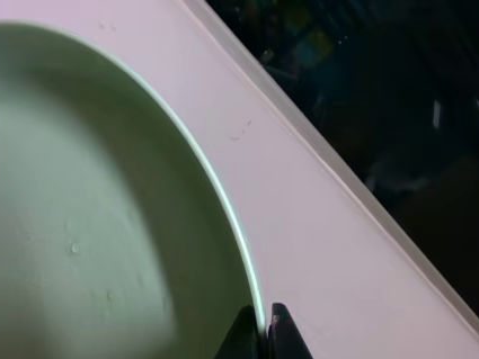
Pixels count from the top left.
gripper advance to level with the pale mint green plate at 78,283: 1.5 inches
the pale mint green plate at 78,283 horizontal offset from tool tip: Left: 2.6 inches
